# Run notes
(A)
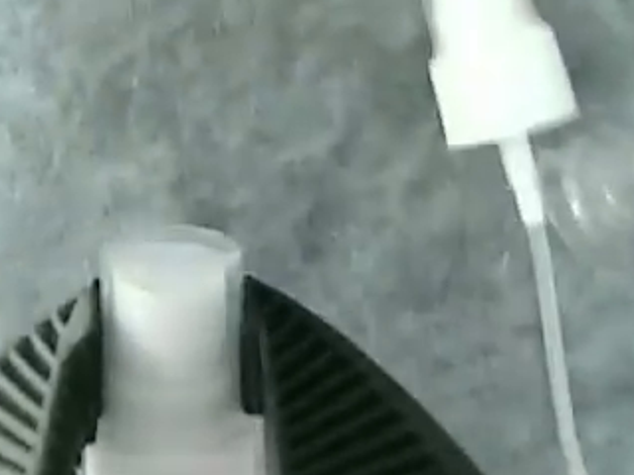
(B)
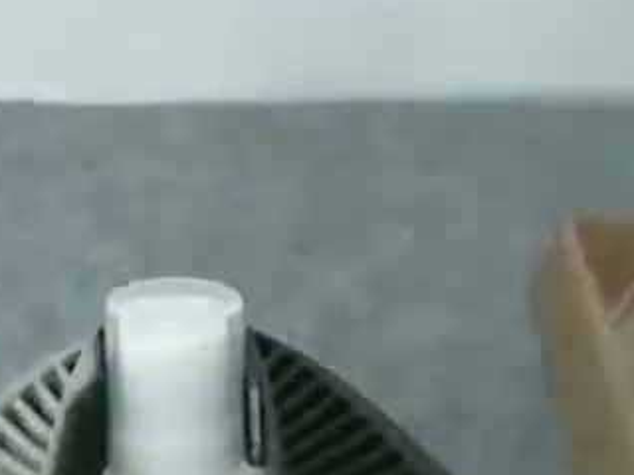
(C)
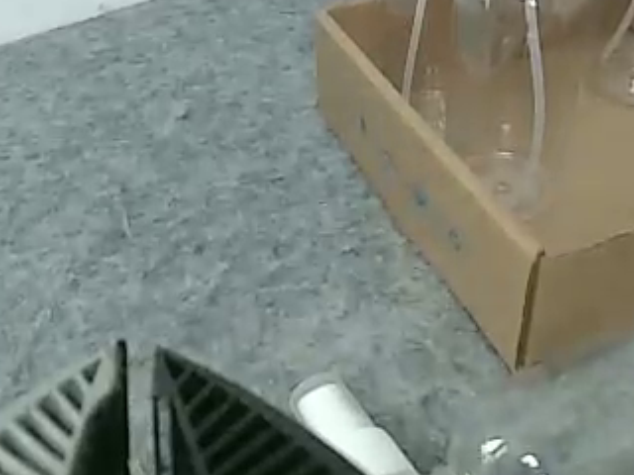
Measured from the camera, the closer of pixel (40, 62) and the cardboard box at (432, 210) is the cardboard box at (432, 210).
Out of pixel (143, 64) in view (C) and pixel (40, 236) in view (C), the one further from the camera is pixel (143, 64) in view (C).
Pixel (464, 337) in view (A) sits 6.5 inches from the camera.
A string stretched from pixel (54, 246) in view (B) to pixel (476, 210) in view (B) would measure 7.2 inches.
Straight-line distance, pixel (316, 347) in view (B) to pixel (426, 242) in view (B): 2.9 inches.
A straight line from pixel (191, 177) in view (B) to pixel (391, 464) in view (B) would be 12.4 inches long.
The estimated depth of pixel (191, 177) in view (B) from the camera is 15.8 inches.
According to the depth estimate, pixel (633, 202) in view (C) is 11.4 inches from the camera.
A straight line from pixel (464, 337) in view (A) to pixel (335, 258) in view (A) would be 1.1 inches long.
